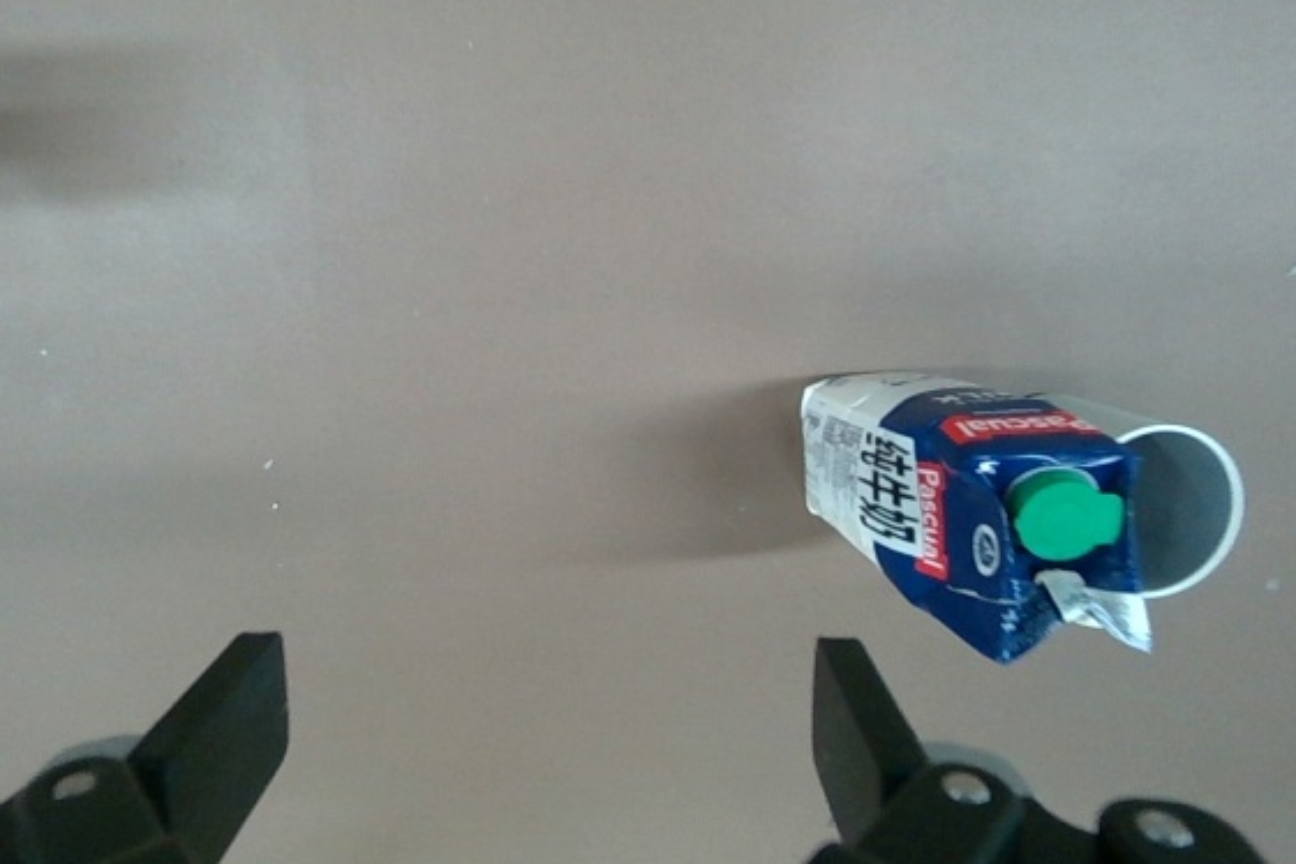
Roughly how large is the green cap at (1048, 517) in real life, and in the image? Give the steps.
Actual size: about 3.3 cm
Opposite edges: (1017, 532), (1105, 492)
Size in the image = sqrt((1105 - 1017)^2 + (532 - 492)^2) = 97 px
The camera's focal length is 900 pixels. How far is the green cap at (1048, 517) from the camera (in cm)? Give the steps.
Distance from the camera = focal length * actual size / size in the image = 900 * 3.3 / 97 = 30.6 cm
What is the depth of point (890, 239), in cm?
48.2
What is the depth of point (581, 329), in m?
0.481
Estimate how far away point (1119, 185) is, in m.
0.485
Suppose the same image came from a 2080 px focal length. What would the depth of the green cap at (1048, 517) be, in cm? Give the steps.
Distance from the camera = focal length * actual size / size in the image = 2080 * 3.3 / 97 = 70.8 cm
